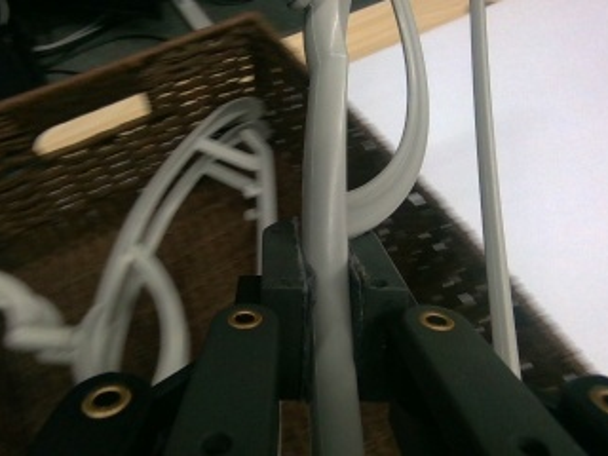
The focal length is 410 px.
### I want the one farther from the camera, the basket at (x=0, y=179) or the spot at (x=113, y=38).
The spot at (x=113, y=38).

